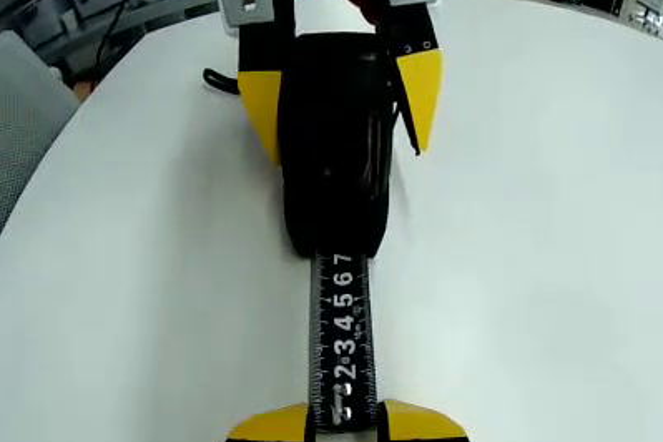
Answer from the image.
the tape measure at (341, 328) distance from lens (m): 0.129
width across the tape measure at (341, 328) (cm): 2.2
